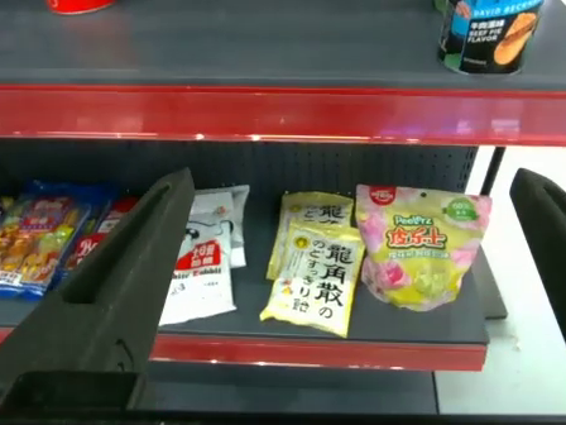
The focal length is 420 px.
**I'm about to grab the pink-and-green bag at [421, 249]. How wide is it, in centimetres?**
Around 15.2 cm

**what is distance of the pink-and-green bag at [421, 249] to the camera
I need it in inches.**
Around 22.9 in

